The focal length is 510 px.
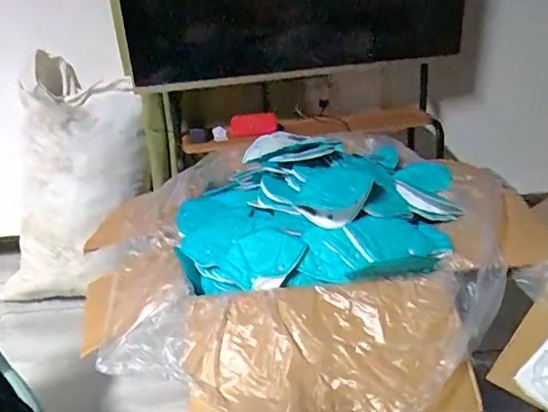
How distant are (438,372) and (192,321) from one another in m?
0.338

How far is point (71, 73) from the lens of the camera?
1600 millimetres

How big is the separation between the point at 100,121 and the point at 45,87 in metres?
0.195

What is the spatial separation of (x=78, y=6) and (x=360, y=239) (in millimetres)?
1309

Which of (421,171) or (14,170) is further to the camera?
(14,170)

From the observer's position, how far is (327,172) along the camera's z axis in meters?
0.849

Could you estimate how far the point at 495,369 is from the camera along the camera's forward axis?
0.677 m

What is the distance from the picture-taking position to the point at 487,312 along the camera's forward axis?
70.7 centimetres

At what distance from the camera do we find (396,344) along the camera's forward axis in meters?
0.695

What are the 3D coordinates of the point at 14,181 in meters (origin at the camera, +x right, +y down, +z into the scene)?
(-0.781, -0.072, 1.529)

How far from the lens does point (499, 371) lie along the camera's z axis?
0.672 meters

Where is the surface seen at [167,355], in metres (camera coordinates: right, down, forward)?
(-0.148, 0.206, 0.703)

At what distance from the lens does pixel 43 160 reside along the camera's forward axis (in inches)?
59.87

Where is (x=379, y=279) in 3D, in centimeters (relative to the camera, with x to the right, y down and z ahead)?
(15.5, 10.9, 74.8)

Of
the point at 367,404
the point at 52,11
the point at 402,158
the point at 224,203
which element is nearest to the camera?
the point at 367,404

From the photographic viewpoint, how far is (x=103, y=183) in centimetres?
151.3

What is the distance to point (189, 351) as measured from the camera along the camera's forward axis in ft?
2.279

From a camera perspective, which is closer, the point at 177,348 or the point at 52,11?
the point at 177,348

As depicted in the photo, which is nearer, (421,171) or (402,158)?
(421,171)

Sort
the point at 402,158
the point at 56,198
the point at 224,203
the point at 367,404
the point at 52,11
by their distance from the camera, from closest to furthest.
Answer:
the point at 367,404
the point at 224,203
the point at 402,158
the point at 56,198
the point at 52,11

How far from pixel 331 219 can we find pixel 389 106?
104.3 cm

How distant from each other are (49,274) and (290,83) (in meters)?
0.941

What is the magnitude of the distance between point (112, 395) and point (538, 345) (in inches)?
39.03
